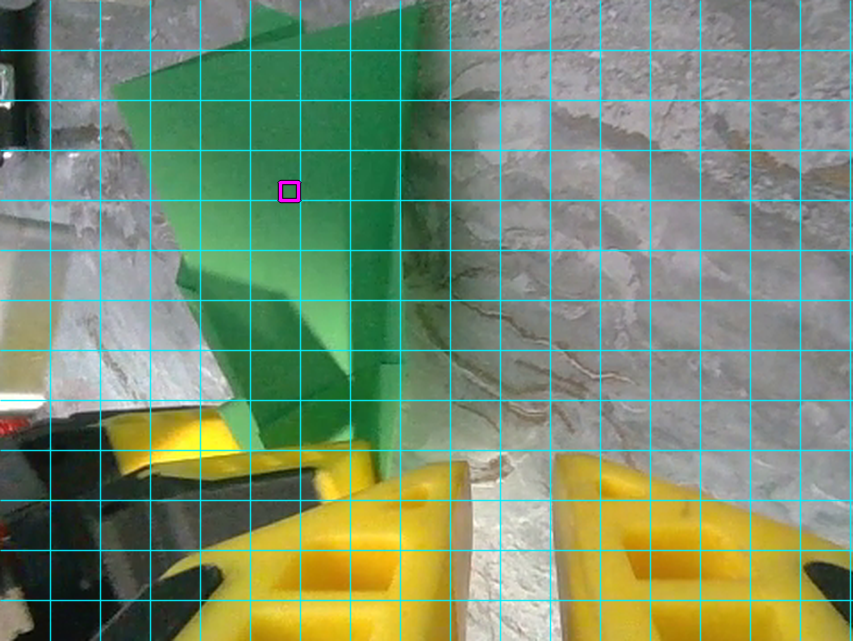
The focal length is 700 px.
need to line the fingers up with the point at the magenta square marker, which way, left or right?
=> Left.
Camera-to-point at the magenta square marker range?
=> 19.3 centimeters.
